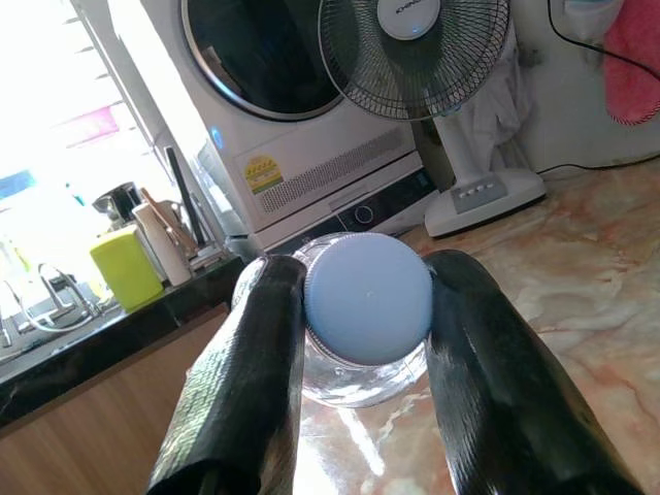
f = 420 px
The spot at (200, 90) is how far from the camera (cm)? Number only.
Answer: 98.3
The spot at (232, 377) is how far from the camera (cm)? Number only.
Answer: 6.1
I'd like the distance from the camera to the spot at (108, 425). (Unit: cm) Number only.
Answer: 107.3
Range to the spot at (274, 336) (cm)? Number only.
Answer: 6.9
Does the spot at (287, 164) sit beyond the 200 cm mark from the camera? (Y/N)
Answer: N
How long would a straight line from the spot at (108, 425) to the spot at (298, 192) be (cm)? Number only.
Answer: 77.6
